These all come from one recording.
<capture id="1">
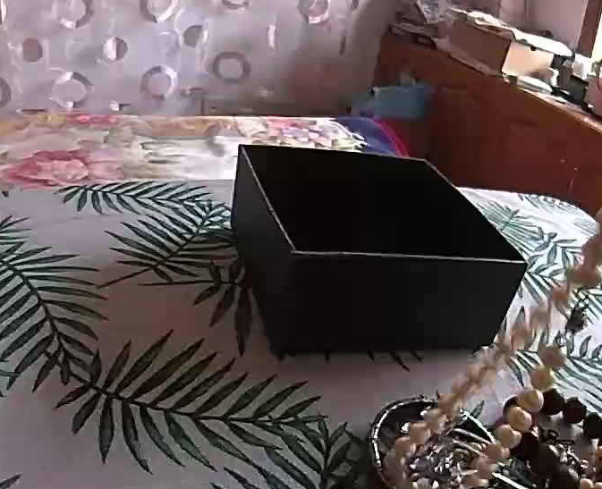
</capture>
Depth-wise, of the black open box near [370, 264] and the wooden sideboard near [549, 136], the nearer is the black open box.
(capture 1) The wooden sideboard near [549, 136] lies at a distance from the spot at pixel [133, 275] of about 1.6 meters.
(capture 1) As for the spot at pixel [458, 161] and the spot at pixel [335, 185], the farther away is the spot at pixel [458, 161].
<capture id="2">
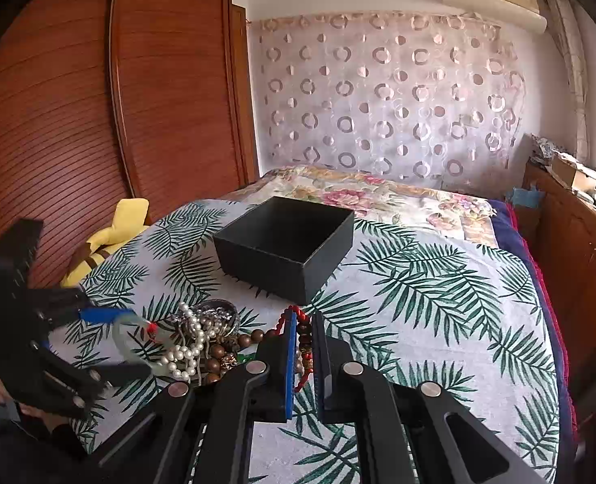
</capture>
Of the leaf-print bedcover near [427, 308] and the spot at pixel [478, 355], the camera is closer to the spot at pixel [478, 355].
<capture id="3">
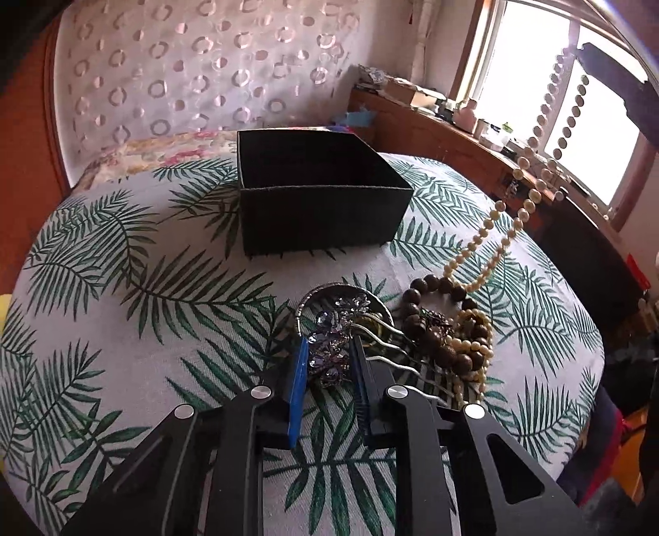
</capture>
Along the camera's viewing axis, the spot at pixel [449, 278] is 0.2 meters out.
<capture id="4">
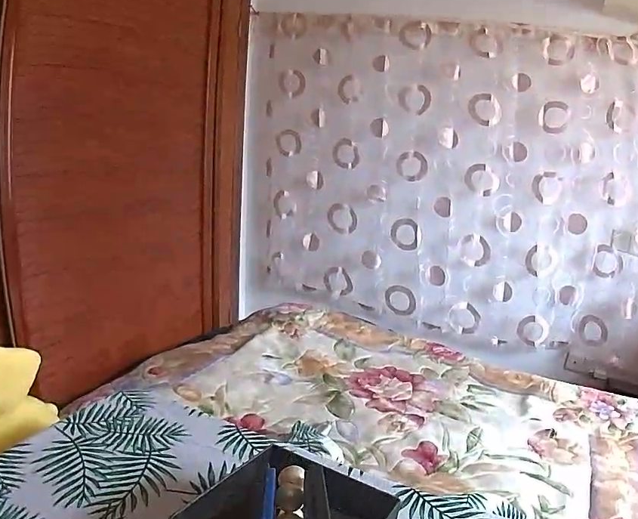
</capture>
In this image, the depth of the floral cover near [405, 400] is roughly 1.1 meters.
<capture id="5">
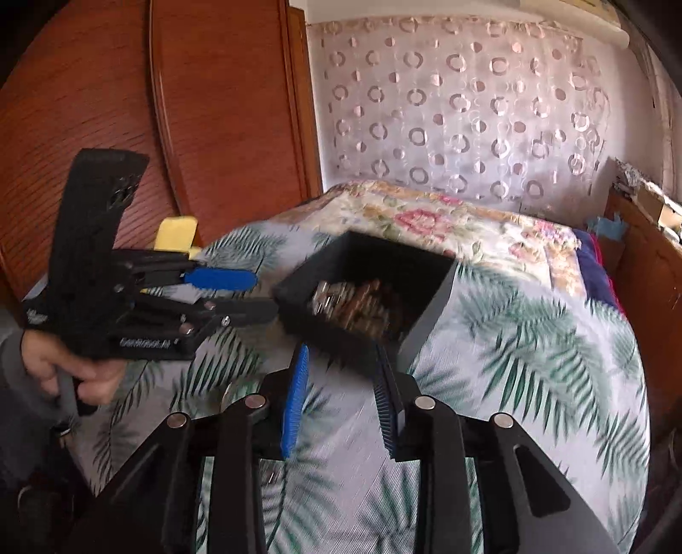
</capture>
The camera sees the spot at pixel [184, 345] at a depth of 0.1 meters.
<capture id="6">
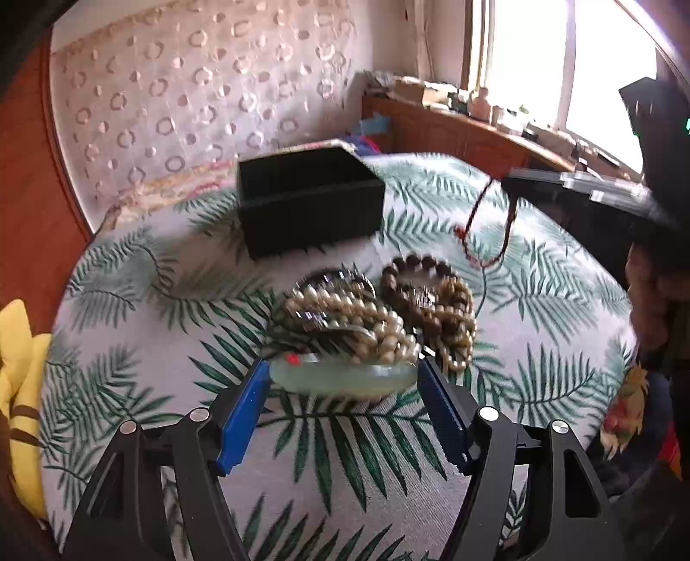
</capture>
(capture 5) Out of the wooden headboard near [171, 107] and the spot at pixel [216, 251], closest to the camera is the spot at pixel [216, 251].
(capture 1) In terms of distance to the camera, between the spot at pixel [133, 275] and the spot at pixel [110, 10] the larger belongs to the spot at pixel [110, 10].
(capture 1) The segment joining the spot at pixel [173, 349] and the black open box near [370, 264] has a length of 0.1 meters.
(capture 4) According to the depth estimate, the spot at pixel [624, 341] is 1.7 meters from the camera.
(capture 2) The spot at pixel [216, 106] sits 1.1 meters from the camera.
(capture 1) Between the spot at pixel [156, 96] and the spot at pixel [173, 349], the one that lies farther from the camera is the spot at pixel [156, 96].
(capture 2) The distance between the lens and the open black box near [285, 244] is 0.4 meters.
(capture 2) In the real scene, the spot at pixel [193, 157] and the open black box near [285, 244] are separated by 1.0 meters, point to point.
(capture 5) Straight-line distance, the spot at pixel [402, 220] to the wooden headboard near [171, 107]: 1.0 meters.
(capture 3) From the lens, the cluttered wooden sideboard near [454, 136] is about 1.2 meters away.
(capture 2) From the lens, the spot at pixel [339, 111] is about 1.9 meters away.
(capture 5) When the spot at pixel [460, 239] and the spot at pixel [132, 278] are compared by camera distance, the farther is the spot at pixel [460, 239].
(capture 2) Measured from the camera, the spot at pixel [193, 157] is 1.1 meters away.
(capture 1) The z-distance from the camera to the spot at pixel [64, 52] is 1.8 meters.
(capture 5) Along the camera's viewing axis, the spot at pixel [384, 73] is 1.5 meters out.
